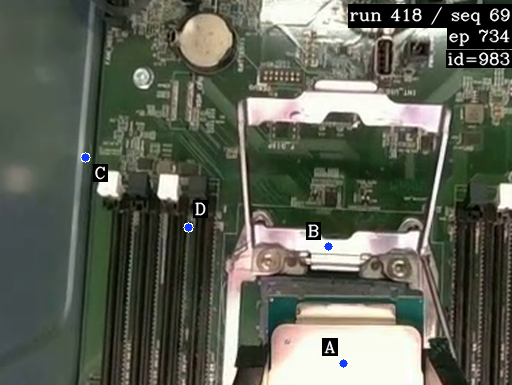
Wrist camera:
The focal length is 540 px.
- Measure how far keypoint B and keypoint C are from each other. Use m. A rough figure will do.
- 0.09 m
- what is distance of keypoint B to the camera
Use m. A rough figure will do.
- 0.19 m
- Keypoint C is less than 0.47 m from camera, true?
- Yes
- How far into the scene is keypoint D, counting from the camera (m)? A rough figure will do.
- 0.20 m
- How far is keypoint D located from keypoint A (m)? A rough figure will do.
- 0.08 m
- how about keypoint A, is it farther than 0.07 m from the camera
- Yes
